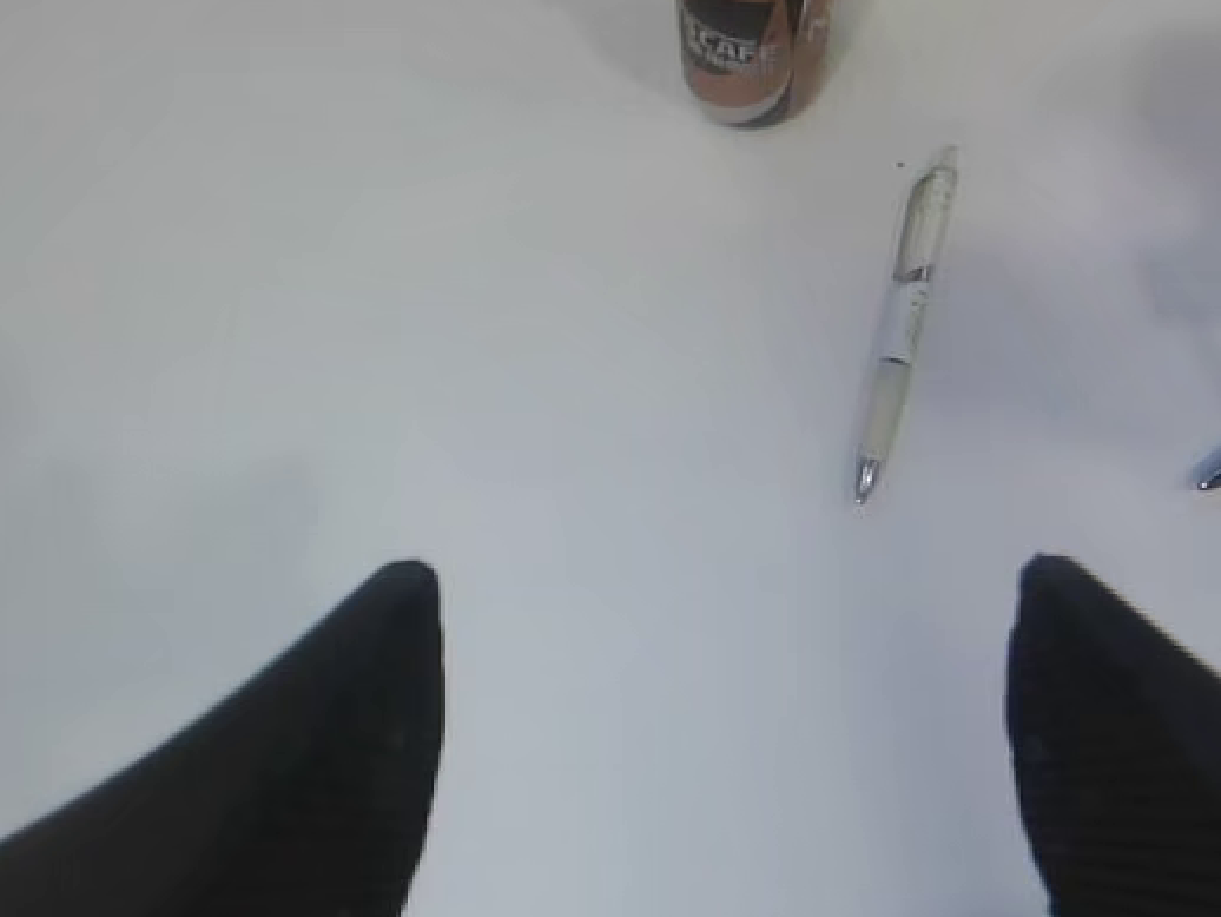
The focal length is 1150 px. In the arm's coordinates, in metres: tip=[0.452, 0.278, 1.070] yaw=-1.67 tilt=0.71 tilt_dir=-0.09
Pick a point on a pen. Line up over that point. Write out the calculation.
Pen: at (903, 331)
Where the gripper would land: (722, 716)
Offset right in the picture ≈ 0.067 m
Offset up in the picture ≈ 0.135 m
Picture right, in the arm's axes = (cos(yaw), sin(yaw)) = (cos(-1.67), sin(-1.67)) = (-0.099, -0.995)
Picture up, in the arm's axes = (-sin(yaw), cos(yaw)) = (0.995, -0.099)
Move = offset right · picture right + offset up · picture up = 0.067 · (-0.099, -0.995) + 0.135 · (0.995, -0.099) = (0.128, -0.080) m
Goal = tip + move = (0.452, 0.278) + (0.128, -0.080) = (0.580, 0.198) m
Distance to move = √(0.128² + (-0.080)²) = 0.151 m
Lined up before moving (within 0.02 m)? 0.151 ≥ 0.02, so no
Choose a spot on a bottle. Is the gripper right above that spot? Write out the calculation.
Bottle: at (750, 1)
Where the gripper would land: (722, 716)
Offset right in the picture ≈ 0.010 m
Offset up in the picture ≈ 0.226 m
Picture right, in the arm's axes = (cos(yaw), sin(yaw)) = (cos(-1.67), sin(-1.67)) = (-0.099, -0.995)
Picture up, in the arm's axes = (-sin(yaw), cos(yaw)) = (0.995, -0.099)
Move = offset right · picture right + offset up · picture up = 0.010 · (-0.099, -0.995) + 0.226 · (0.995, -0.099) = (0.224, -0.032) m
Goal = tip + move = (0.452, 0.278) + (0.224, -0.032) = (0.676, 0.246) m
Distance to move = √(0.224² + (-0.032)²) = 0.226 m
Lined up (within 0.02 m)? 0.226 ≥ 0.02, so no
